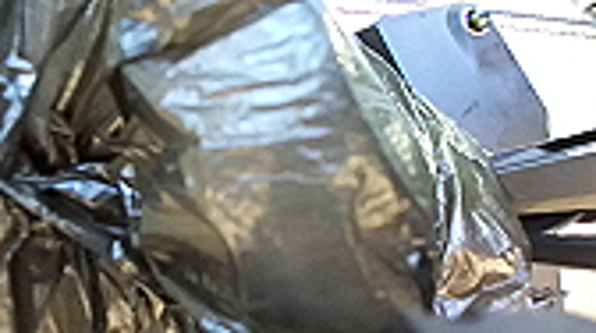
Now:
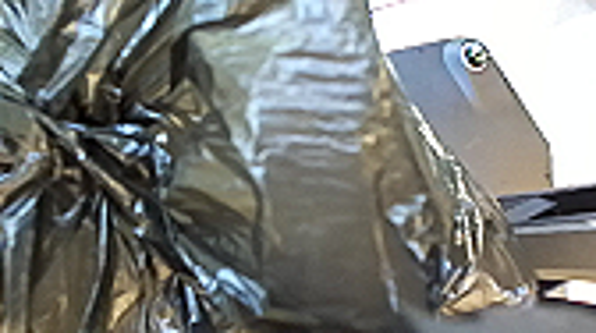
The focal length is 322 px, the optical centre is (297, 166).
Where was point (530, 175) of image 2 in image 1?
[524, 134]
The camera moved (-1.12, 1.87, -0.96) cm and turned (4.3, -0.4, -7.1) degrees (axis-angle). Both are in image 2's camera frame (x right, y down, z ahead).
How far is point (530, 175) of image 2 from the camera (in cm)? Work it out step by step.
Same point in image 1: (524, 134)
Lens distortion: small
Corrected for the turn = (524, 134) rotated by (-4.3, 0.4, 7.1) degrees = (528, 187)
Shift in y = 187 - 175 = 12 px
Pixels from centre = 187 - 166 = 21 px
Depth = (focal length * move down - pixels from centre * move ahead) / shift = (322 * 1.87 - 21 * (-0.96)) / 12 = (602.14 - (-20.16)) / 12 = 622.3 / 12 = 51.9 cm
